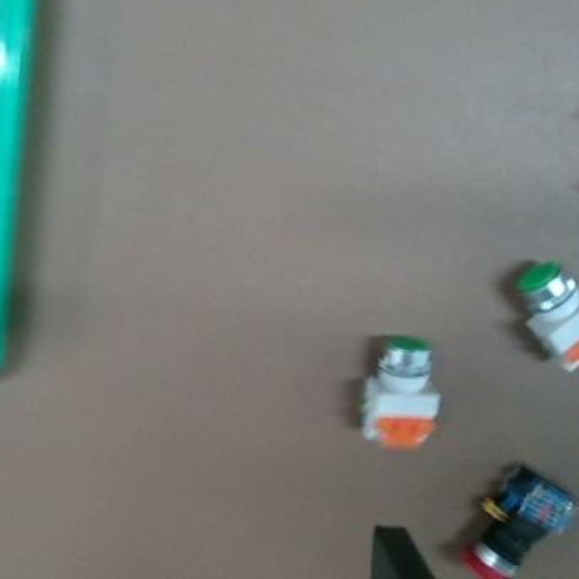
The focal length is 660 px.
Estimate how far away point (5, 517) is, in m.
0.439
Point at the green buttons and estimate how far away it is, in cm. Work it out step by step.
Location: (400, 392)
Endpoints: (400, 336), (400, 446)
Size in the image = 446 - 336 = 110 px
Actual size ~ 6.6 cm
Distance = focal length * actual size / size in the image = 660 * 6.6 / 110 = 39.6 cm
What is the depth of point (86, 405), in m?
0.416
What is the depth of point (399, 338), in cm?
40.0
